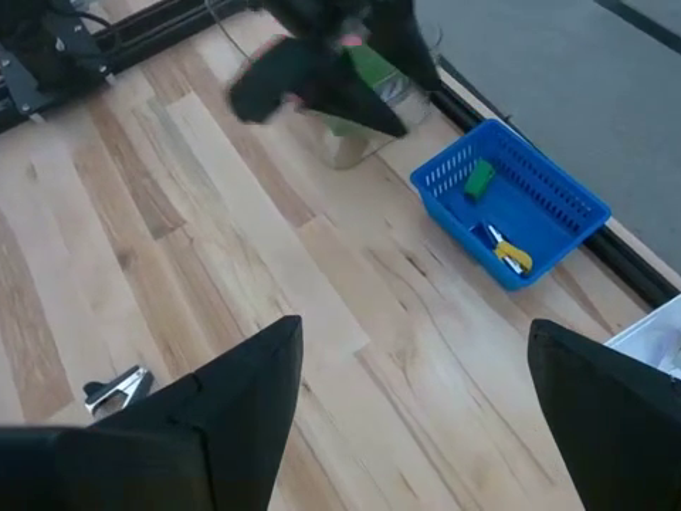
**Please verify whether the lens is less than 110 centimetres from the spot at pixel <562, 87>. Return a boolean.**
false

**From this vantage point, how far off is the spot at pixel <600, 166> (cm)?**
Roughly 146.3 centimetres from the viewpoint.

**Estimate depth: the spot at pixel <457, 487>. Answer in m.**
It's roughly 0.365 metres from the lens.

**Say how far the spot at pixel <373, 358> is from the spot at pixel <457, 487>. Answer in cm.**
Estimated: 12.7 centimetres.

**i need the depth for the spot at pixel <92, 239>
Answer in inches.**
Around 21.2 inches.

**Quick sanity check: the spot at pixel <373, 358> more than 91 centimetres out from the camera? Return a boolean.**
false

